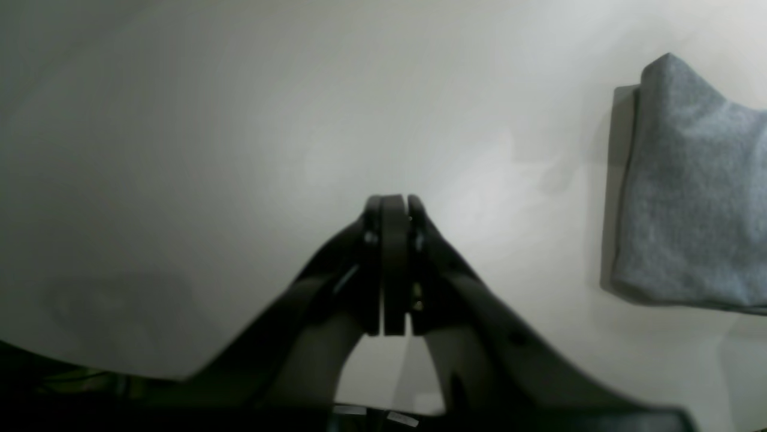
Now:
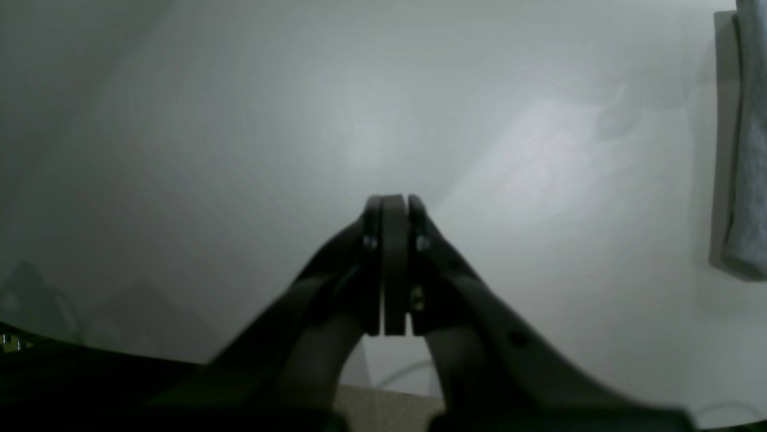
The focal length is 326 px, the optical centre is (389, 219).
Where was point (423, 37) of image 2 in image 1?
[381, 79]
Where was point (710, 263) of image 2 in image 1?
[601, 286]
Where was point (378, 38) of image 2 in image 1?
[341, 74]
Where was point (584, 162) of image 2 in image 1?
[508, 197]
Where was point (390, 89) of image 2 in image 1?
[348, 118]
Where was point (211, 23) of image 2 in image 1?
[180, 37]
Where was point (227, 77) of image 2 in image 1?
[190, 88]
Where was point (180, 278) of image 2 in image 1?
[105, 284]
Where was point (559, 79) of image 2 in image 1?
[490, 128]
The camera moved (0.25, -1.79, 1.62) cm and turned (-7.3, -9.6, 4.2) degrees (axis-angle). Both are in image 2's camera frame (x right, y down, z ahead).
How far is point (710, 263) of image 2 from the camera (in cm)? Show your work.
In image 1: (601, 286)
Lens distortion: small
Without the rotation = (601, 286) rotated by (7.3, 9.6, -4.2) degrees = (688, 230)
Parallax in y = 230 − 263 = -33 px
Pixels from centre = 230 − 219 = 11 px
Depth = (focal length × move down − pixels from centre × move ahead) / parallax = (326 × (-1.79) − 11 × 1.62) / (-33) = (-583.54 − 17.82) / (-33) = -601.36 / (-33) = 18.2 cm
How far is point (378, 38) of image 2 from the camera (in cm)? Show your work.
In image 1: (341, 74)
Lens distortion: small
Without the rotation = (341, 74) rotated by (7.3, 9.6, -4.2) degrees = (382, 26)
Parallax in y = 26 − 38 = -12 px
Pixels from centre = 26 − 219 = -193 px
Depth = (focal length × move down − pixels from centre × move ahead) / parallax = (326 × (-1.79) − (-193) × 1.62) / (-12) = (-583.54 − (-312.66)) / (-12) = -270.88 / (-12) = 22.6 cm
